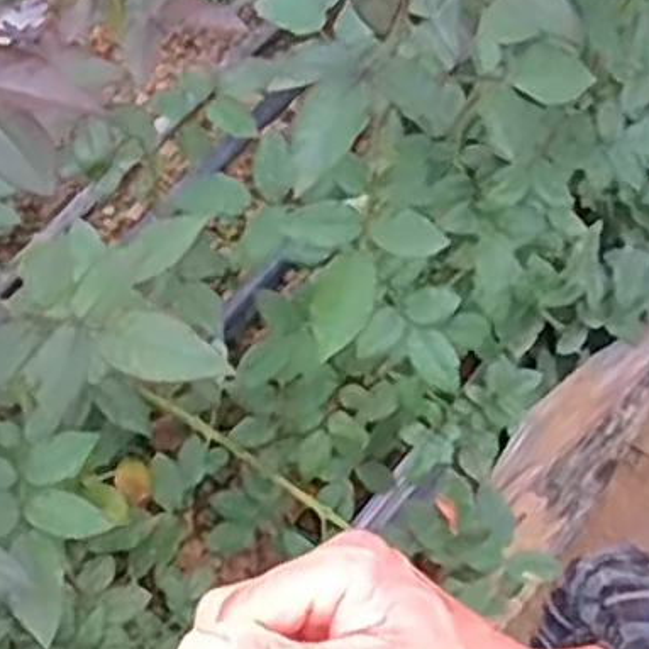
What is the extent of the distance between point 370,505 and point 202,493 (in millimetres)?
170

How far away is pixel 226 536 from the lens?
40.14 inches

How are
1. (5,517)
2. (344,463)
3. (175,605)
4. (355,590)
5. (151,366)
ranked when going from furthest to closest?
(344,463), (175,605), (5,517), (151,366), (355,590)

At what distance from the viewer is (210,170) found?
0.716 metres

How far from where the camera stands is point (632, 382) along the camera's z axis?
4.276ft

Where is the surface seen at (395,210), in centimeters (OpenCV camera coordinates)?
(3.9, -6.3, 60.4)

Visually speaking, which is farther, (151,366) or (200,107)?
(200,107)

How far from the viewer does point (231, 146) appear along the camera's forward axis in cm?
71.4

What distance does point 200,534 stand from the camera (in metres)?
1.015

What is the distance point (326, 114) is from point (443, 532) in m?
0.587

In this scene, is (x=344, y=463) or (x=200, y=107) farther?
(x=344, y=463)

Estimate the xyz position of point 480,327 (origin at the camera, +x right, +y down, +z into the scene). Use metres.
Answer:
(0.128, 0.002, 0.899)

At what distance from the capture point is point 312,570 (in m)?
0.336

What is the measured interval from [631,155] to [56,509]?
578 millimetres

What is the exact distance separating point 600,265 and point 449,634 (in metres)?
0.884

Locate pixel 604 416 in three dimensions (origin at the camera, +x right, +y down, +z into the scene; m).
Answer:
(0.326, 0.106, 1.285)

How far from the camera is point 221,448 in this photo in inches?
37.89

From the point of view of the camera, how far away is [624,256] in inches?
44.61

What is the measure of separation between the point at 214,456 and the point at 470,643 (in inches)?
25.71

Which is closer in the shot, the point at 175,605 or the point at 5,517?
the point at 5,517

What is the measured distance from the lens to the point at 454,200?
802 mm

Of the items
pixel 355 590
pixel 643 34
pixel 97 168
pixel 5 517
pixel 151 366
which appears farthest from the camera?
pixel 643 34

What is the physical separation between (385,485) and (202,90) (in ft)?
1.604
